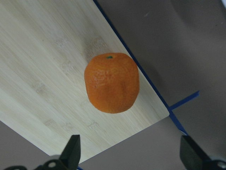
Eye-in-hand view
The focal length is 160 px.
In reality, the orange at (112,83) is 68 millimetres wide.
From where the picture was taken, the orange at (112,83) is about 185 millimetres away.
